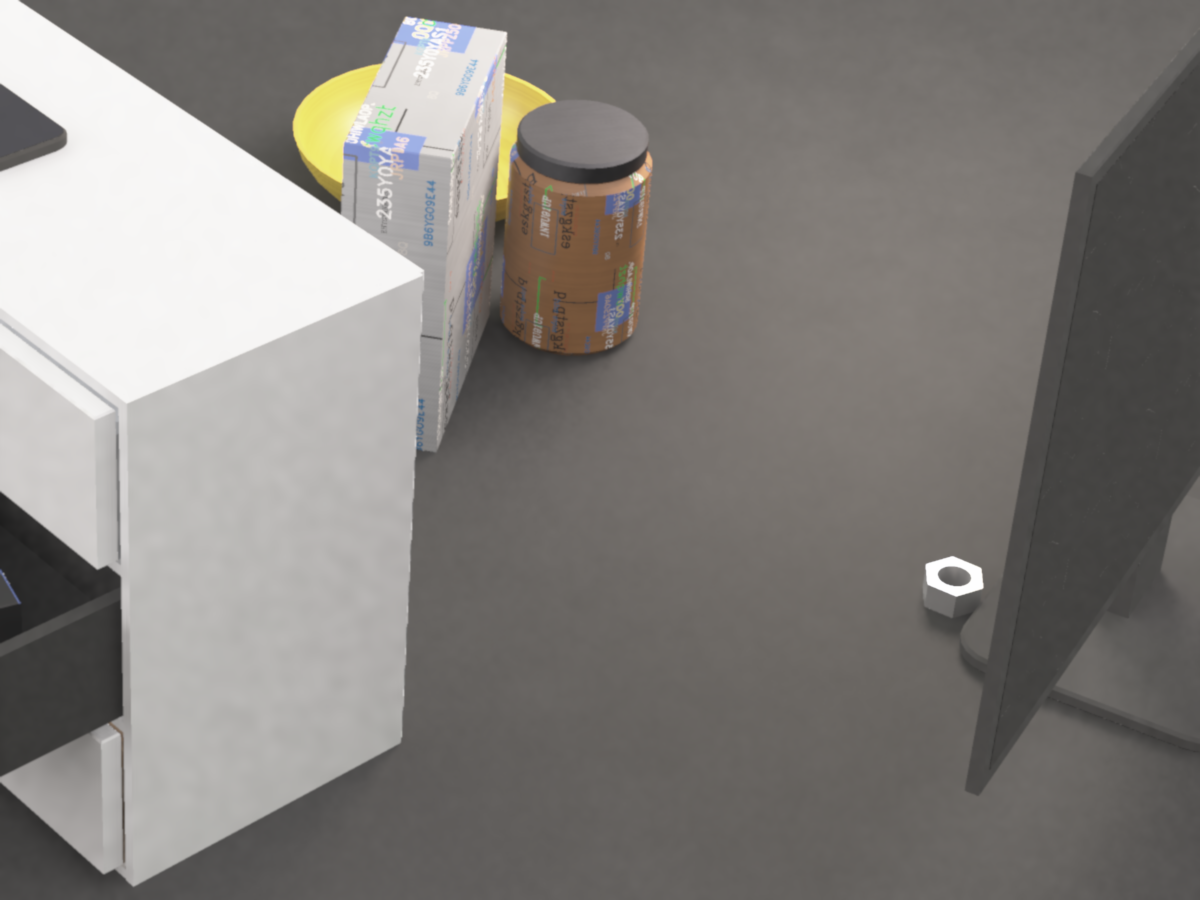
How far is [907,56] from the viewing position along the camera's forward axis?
8.193 ft

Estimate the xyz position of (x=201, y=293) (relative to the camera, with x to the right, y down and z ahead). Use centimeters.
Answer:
(-19.3, -7.6, 162.3)

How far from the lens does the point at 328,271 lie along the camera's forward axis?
5.403 feet

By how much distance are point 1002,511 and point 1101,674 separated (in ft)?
0.555

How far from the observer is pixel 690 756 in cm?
183.4

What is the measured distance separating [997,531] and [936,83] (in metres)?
0.547

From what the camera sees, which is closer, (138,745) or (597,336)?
(138,745)

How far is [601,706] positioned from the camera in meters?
1.863

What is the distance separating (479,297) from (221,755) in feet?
1.596

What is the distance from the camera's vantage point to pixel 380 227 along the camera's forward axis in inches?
77.17

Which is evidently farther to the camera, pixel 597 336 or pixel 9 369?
pixel 597 336

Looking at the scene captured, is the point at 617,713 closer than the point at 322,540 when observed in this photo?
No

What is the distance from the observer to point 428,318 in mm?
1991

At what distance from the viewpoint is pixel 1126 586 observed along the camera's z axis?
1.934m

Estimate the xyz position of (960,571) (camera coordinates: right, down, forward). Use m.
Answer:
(0.212, 0.071, 1.965)

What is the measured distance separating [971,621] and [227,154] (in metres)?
0.520

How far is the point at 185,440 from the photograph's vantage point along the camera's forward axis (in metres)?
1.584
